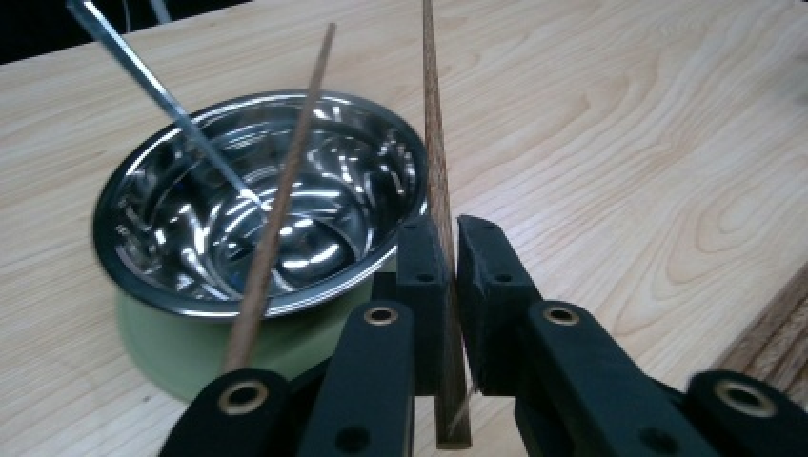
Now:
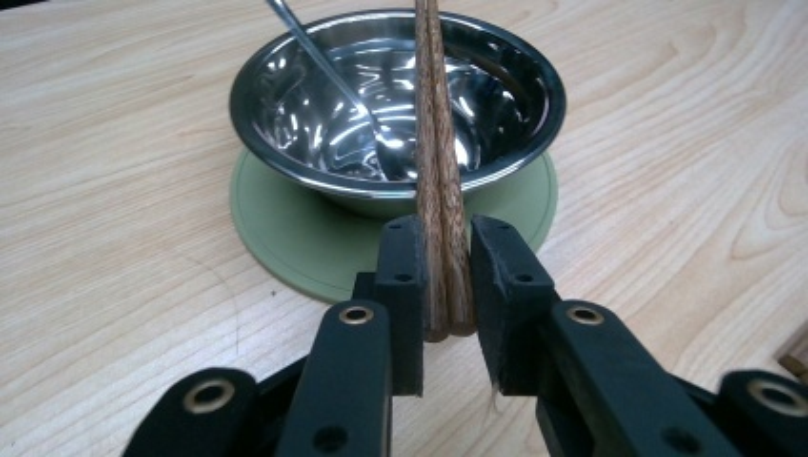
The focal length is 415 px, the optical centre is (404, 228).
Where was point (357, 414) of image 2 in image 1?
on the gripper
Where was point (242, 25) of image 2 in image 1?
hidden
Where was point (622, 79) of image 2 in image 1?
[532, 137]
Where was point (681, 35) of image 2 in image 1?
[595, 86]
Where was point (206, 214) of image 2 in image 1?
[92, 310]
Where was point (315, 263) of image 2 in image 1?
[191, 364]
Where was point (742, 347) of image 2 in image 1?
hidden
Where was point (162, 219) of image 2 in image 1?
[45, 318]
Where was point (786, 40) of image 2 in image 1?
[692, 91]
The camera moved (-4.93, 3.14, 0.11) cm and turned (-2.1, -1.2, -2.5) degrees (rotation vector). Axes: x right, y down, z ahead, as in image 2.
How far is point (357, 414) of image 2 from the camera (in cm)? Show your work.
Match in image 1: it moves with the camera, so can't triangulate
Estimated depth ≈ 5.1 cm
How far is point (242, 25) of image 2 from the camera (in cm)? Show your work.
Match in image 1: hidden, so can't triangulate
Estimated depth ≈ 31.4 cm
